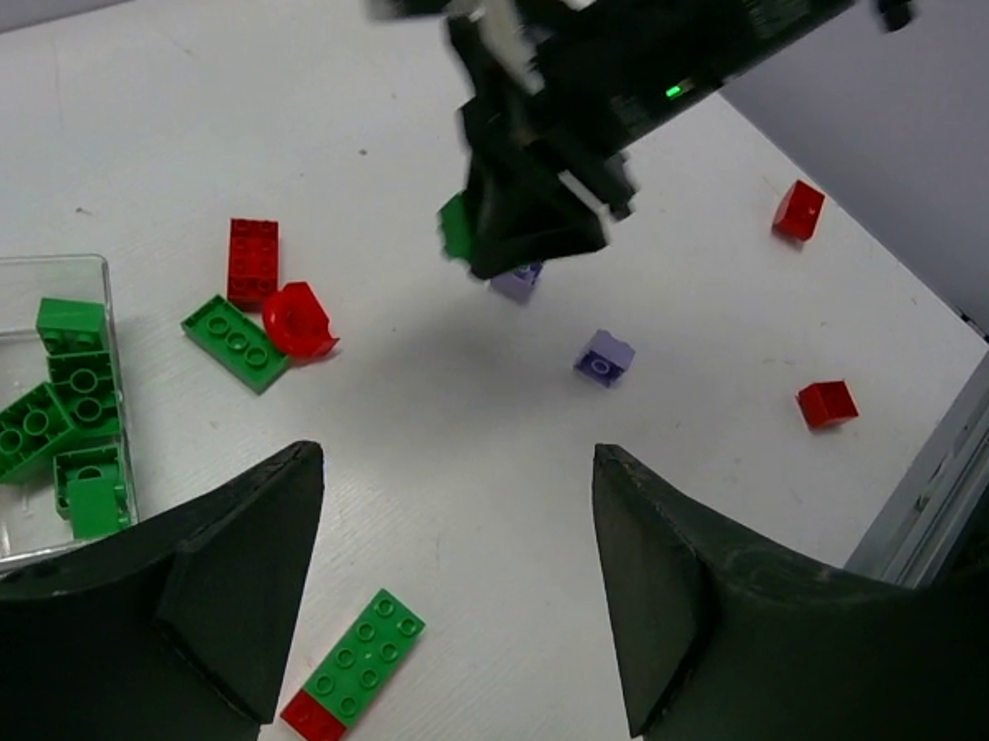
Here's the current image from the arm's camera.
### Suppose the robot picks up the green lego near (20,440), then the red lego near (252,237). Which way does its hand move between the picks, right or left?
right

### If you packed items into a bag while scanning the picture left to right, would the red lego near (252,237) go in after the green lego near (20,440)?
yes

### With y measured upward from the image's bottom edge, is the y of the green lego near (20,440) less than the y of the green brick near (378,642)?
no

